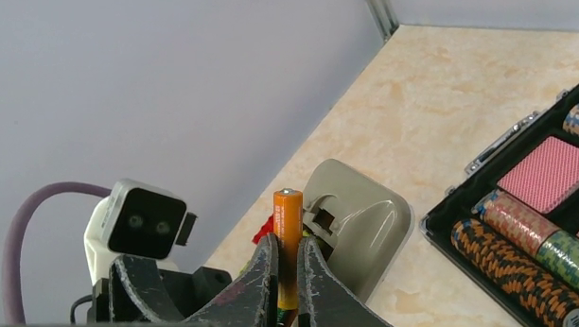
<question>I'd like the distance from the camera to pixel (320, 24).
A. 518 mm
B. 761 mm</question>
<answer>B</answer>
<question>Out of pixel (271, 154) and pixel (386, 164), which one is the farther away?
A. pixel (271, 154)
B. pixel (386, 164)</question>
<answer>A</answer>
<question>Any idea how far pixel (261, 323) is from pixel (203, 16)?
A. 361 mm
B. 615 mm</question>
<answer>B</answer>
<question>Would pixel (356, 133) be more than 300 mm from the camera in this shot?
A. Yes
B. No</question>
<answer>A</answer>
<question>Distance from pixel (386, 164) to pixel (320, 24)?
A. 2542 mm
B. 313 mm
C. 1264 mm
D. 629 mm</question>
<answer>B</answer>
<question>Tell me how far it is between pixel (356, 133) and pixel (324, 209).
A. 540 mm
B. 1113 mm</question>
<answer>A</answer>
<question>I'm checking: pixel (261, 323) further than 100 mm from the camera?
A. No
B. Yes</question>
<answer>A</answer>
